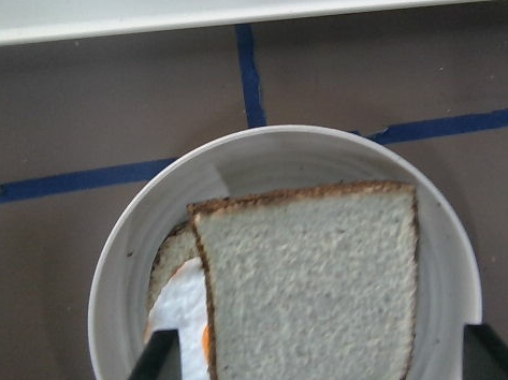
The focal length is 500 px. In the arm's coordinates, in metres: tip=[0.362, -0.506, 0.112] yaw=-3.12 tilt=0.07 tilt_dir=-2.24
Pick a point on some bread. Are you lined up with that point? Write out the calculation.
Bread: at (311, 267)
Going straight down, the gripper lands at: (300, 281)
Offset right in the picture: about 0.006 m
Offset up in the picture: about 0.006 m
Picture right, in the arm's axes = (cos(yaw), sin(yaw)) = (cos(-3.12), sin(-3.12)) = (-1.000, -0.022)
Picture up, in the arm's axes = (-sin(yaw), cos(yaw)) = (0.022, -1.000)
Move = offset right * picture right + offset up * picture up = 0.006 * (-1.000, -0.022) + 0.006 * (0.022, -1.000) = (-0.006, -0.006) m
Goal = tip + move = (0.362, -0.506) + (-0.006, -0.006) = (0.356, -0.512) m
Length of the move = sqrt((-0.006)^2 + (-0.006)^2) = 0.008 m
Lined up (within 0.02 m)? 0.008 < 0.02, so yes
